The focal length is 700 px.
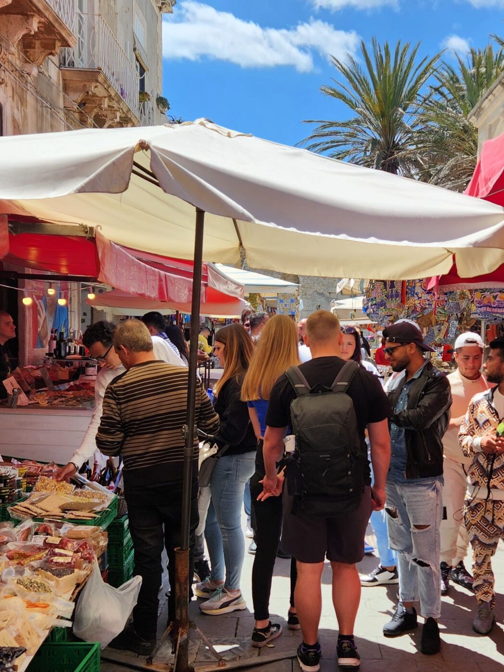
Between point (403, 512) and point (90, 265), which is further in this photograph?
point (90, 265)

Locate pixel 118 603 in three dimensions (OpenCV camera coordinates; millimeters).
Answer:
(-761, 1540, 3967)

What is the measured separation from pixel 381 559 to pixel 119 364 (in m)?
2.81

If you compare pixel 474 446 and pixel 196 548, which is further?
pixel 196 548

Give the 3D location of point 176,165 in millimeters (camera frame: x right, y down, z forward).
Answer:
(-313, -720, 3137)

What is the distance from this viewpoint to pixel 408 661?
162 inches

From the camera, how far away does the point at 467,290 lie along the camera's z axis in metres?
7.74

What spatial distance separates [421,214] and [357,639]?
293 centimetres

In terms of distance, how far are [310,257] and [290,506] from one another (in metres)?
2.01

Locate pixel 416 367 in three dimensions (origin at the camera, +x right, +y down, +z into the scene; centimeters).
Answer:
(112, 21, 464)

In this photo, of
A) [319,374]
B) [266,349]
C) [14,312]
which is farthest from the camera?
[14,312]

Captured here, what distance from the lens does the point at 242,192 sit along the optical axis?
10.2 ft

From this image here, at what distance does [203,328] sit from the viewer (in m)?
25.4

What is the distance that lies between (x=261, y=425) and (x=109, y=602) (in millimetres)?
1651

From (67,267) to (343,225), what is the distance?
3.81 metres

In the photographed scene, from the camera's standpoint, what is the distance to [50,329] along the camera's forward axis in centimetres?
1353

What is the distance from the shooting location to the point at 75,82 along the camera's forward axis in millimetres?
13489

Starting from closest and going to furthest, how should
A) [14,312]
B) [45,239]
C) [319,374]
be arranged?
[319,374], [45,239], [14,312]

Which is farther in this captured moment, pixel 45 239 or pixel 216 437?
pixel 45 239

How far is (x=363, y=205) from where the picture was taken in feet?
10.1

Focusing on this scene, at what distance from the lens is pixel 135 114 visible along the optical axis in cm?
1718

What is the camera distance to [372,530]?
7286mm

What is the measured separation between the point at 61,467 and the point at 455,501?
132 inches
